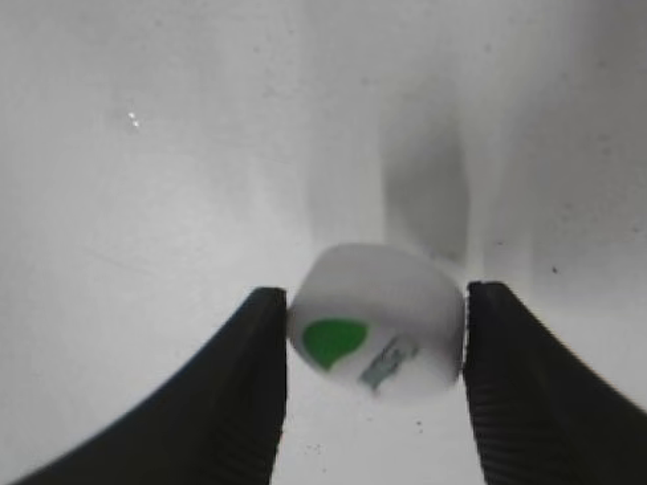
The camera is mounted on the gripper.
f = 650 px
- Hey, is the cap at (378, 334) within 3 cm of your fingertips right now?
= Yes
